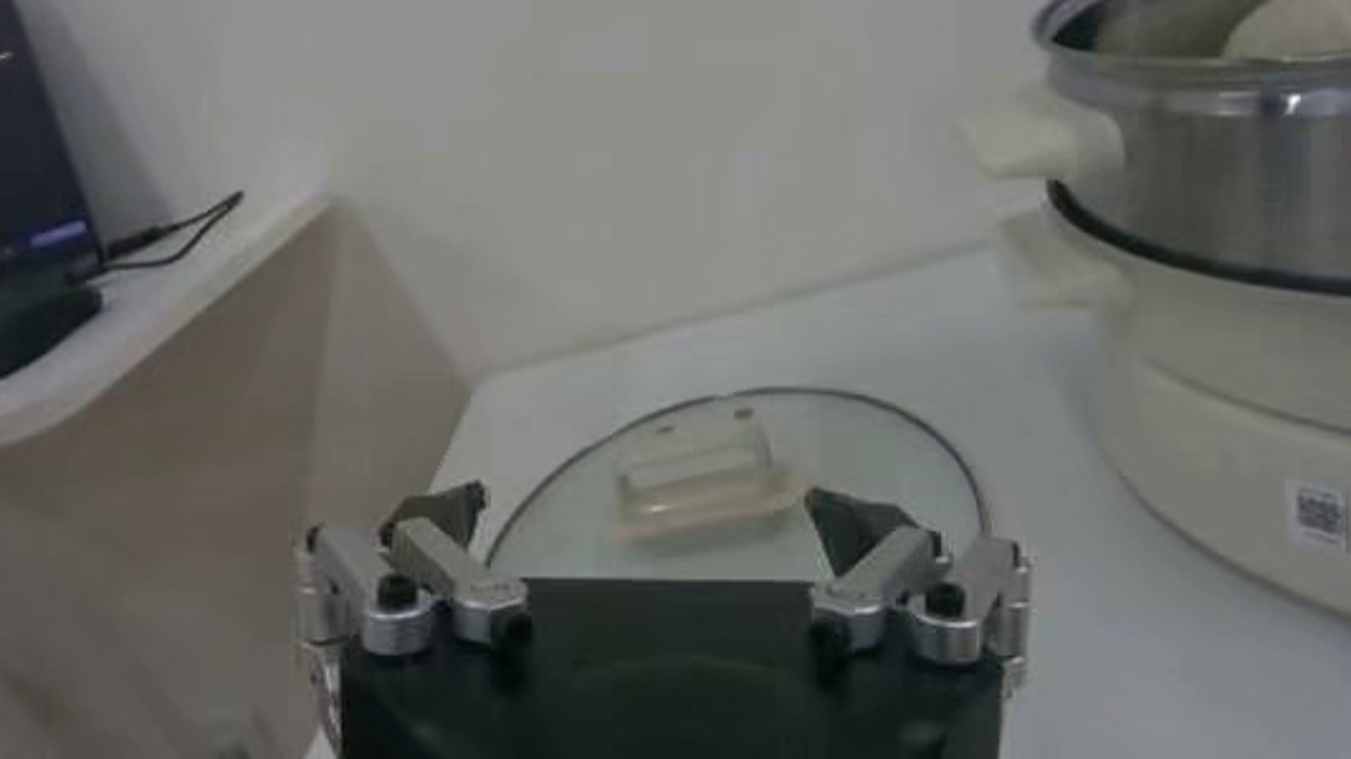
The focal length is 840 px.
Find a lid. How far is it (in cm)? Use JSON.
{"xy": [671, 504], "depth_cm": 44.4}
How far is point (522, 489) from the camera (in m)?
0.569
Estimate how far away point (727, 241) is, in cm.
67.7
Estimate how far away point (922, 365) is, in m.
0.543
